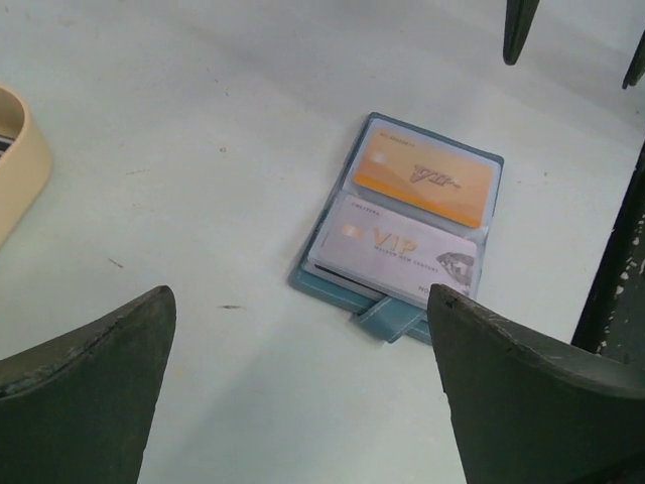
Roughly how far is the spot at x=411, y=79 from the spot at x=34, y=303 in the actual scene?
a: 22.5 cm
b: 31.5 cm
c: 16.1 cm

b

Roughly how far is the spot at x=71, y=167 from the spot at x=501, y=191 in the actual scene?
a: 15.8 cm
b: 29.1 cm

b

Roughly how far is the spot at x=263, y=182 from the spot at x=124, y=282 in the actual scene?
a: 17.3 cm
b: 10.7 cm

b

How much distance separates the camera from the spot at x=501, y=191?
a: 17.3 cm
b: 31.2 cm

b

